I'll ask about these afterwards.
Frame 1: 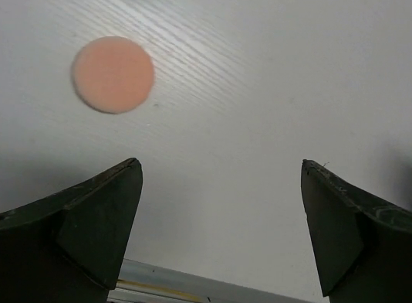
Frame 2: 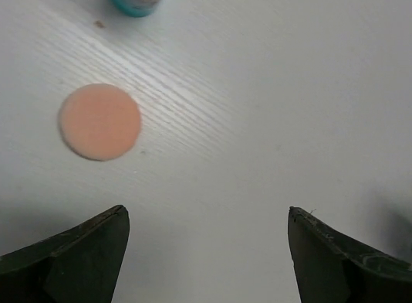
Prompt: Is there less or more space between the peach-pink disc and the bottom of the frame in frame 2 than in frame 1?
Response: Less

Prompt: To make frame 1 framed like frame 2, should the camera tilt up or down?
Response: Up

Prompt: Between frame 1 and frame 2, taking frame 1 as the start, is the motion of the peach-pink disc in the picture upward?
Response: No

